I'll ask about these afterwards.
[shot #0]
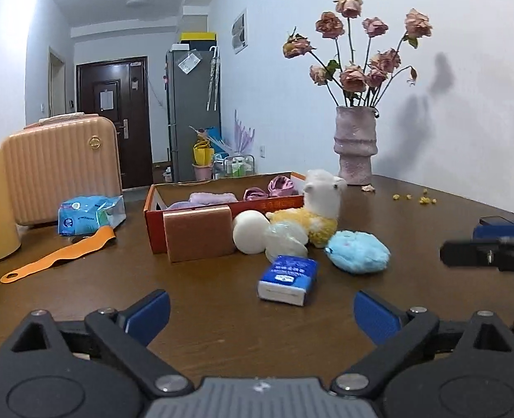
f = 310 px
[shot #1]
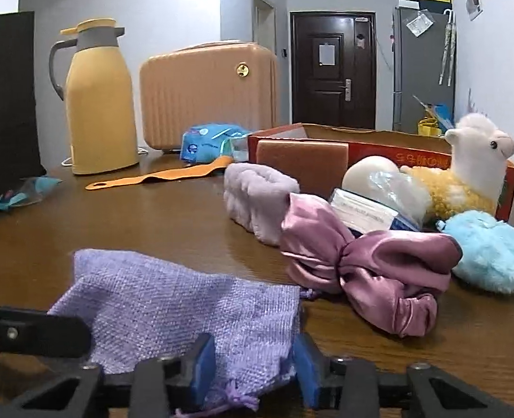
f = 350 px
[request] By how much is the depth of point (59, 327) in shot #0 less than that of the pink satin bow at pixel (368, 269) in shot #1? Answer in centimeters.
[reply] 9.5 centimeters
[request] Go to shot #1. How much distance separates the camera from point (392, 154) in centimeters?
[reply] roughly 36.2 centimeters
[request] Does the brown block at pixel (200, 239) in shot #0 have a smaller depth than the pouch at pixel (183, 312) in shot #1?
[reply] no
